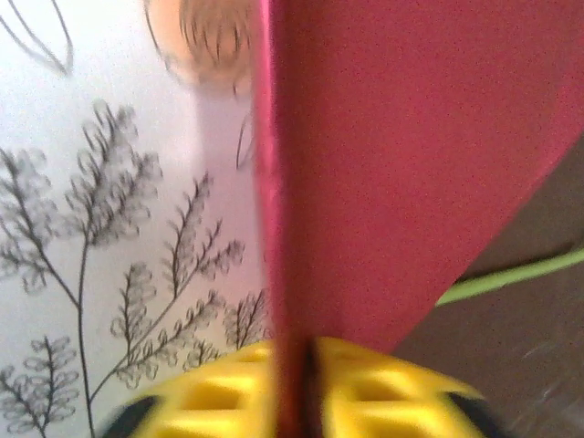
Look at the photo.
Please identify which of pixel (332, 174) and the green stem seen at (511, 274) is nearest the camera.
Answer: Pixel (332, 174).
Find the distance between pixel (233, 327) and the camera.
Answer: 8.6 cm.
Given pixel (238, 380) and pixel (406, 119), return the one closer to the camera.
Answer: Pixel (238, 380).
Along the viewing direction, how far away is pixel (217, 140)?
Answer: 7.3 cm.
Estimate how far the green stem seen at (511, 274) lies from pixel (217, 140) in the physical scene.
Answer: 14.0 cm.
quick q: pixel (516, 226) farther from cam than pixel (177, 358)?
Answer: Yep.
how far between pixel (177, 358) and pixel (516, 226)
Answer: 13.2 cm.
